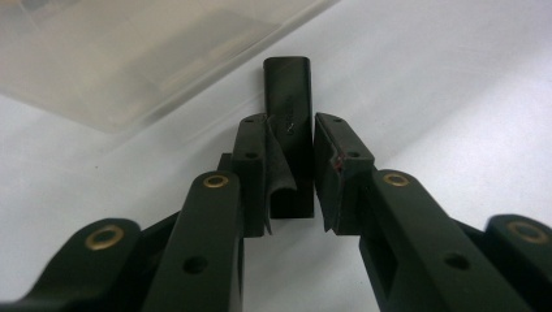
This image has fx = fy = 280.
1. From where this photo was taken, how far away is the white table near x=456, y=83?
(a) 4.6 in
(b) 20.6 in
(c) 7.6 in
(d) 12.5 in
(a) 4.6 in
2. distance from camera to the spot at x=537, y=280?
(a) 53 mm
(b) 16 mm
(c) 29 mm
(a) 53 mm
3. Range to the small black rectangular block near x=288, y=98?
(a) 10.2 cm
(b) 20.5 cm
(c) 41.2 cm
(a) 10.2 cm
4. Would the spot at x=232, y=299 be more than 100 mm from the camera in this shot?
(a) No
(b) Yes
(a) No
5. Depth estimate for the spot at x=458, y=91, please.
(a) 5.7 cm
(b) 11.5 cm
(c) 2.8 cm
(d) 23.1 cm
(b) 11.5 cm
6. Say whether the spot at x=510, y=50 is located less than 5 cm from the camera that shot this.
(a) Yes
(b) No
(b) No
